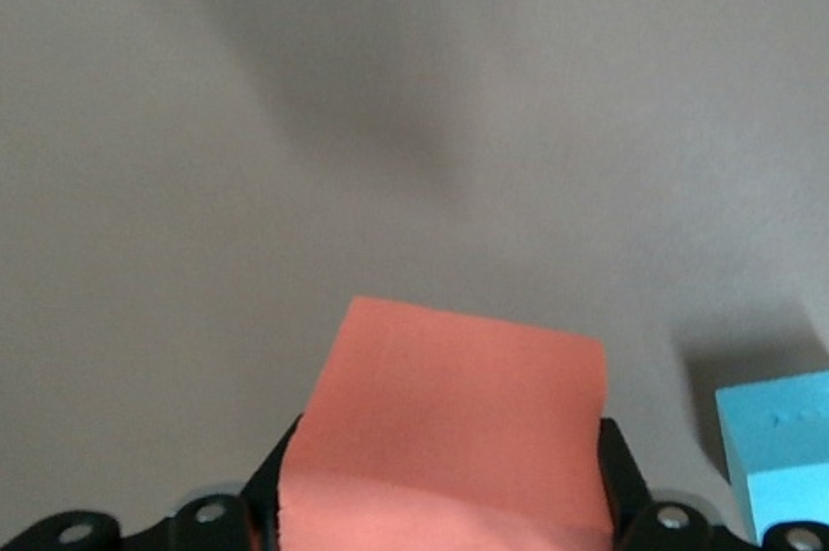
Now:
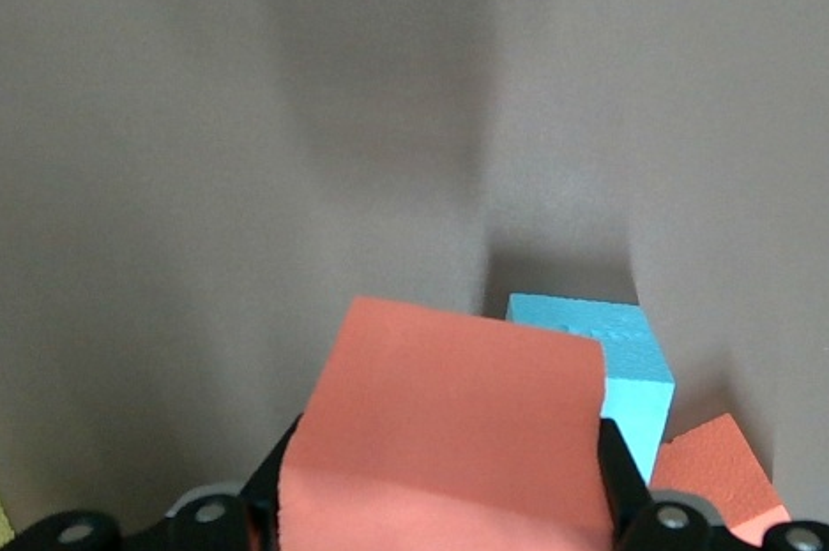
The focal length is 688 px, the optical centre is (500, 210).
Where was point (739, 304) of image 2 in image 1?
out of view
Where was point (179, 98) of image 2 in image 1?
hidden
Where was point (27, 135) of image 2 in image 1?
[302, 379]
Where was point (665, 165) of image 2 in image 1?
[818, 243]
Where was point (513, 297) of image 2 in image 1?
[718, 395]
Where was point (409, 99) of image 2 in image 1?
[573, 264]
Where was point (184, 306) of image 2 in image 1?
hidden
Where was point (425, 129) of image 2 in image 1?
[595, 283]
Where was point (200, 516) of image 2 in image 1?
on the gripper
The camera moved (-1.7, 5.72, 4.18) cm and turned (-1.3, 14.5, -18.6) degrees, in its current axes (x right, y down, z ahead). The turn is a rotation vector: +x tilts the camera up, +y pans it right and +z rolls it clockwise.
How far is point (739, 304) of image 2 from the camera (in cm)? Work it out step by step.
Same point in image 1: out of view, so can't triangulate
Depth by eye ≈ 30.9 cm
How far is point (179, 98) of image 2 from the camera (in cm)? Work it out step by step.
Same point in image 1: hidden, so can't triangulate
Depth by eye ≈ 26.1 cm
